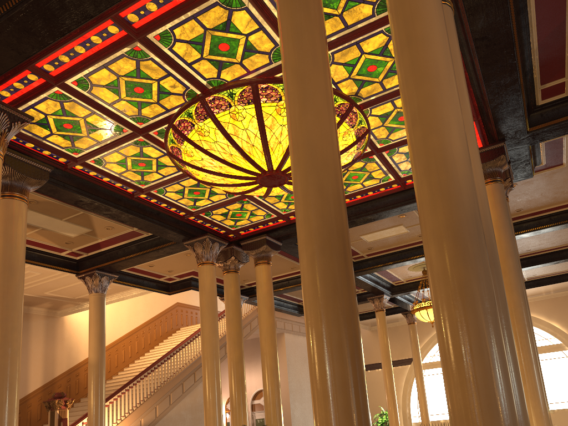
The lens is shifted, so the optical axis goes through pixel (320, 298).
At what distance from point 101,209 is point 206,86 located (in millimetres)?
3373

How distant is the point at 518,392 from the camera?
10.6ft

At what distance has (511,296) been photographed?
701cm

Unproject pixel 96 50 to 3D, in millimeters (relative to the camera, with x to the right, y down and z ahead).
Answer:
(-2409, -2620, 5080)

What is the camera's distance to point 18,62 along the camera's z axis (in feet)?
15.6

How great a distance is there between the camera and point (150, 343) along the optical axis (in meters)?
19.1

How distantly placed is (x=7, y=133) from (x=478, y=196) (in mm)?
5140

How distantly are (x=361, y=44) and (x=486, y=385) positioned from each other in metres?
4.45

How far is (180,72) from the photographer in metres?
5.47

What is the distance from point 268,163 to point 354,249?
20.0 feet

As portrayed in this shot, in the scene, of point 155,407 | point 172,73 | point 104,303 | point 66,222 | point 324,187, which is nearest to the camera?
point 324,187

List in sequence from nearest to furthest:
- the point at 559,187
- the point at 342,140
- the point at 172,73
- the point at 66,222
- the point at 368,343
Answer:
the point at 172,73, the point at 342,140, the point at 66,222, the point at 559,187, the point at 368,343

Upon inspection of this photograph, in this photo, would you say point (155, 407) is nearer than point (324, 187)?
No

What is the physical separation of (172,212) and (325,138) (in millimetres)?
6580

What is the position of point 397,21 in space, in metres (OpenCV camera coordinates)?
(0.46, -1.77, 3.08)

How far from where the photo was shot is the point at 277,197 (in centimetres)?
899

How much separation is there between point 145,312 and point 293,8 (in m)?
17.3

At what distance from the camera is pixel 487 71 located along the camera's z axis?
5.68 metres

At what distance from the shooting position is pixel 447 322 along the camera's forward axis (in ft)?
8.60

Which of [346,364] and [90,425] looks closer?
[346,364]

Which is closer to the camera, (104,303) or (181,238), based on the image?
(181,238)

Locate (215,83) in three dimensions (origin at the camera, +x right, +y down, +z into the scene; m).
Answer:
(-1.31, -2.58, 5.78)

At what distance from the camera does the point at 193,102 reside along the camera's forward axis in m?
5.92
